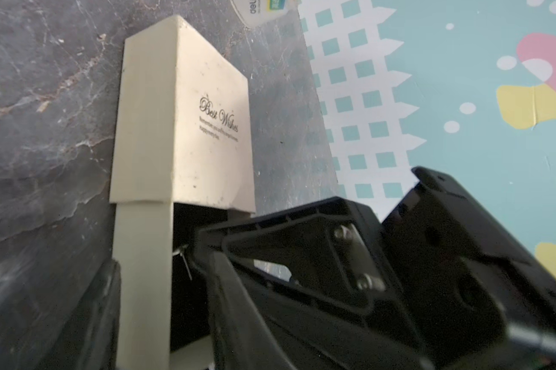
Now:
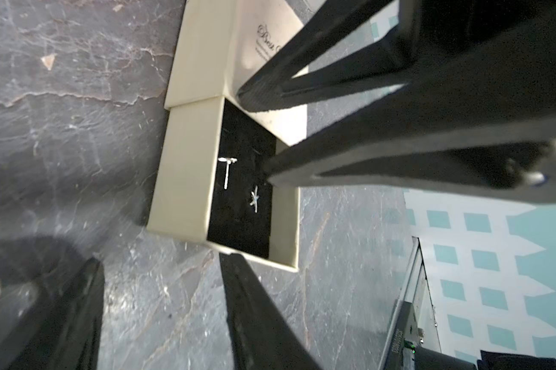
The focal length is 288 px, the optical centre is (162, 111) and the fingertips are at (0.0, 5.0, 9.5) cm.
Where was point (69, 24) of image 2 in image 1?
out of view
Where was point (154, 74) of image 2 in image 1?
[94, 168]
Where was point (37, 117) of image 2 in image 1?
out of view
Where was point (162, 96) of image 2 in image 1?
[105, 190]
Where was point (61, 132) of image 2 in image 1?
out of view
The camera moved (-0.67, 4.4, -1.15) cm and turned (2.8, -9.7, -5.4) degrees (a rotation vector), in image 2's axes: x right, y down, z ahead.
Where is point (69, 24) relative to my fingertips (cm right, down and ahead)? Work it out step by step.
Match in image 1: out of view, so can't triangulate
Depth by eye ≈ 11.1 cm
Right of the camera ≈ -3.6 cm
Down from the camera ≈ -3.1 cm
From the fingertips = (right, down, depth) - fingertips = (-3.6, -3.1, 11.1) - (0.0, 5.0, 9.5) = (-3.6, -8.1, 1.6) cm
Between the fingers? no
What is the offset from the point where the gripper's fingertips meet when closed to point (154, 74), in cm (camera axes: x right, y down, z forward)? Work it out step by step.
Match in image 1: (94, 168)
Lens distortion: small
With the camera's turn undone = (94, 168) rotated by (-2.8, 9.7, 5.4) degrees = (138, 177)
Disparity in y = 177 - 74 = 103 px
Pixels from centre = 177 - 111 = 66 px
Depth = (focal length · move down - pixels from centre · move ahead) / disparity = (288 · 4.4 - 66 · (-1.15)) / 103 = (1267.2 - (-75.9)) / 103 = 1343.1 / 103 = 13.0 cm
Right of the camera = (x - centre x) · depth / focal length = (154 - 162) · 13.0 / 288 = -0.4 cm
Down from the camera = (y - centre y) · depth / focal length = (74 - 111) · 13.0 / 288 = -1.7 cm
From the fingertips = (right, down, depth) - fingertips = (-0.4, -1.7, 13.0) - (0.0, 5.0, 9.5) = (-0.4, -6.7, 3.5) cm
Between the fingers? no
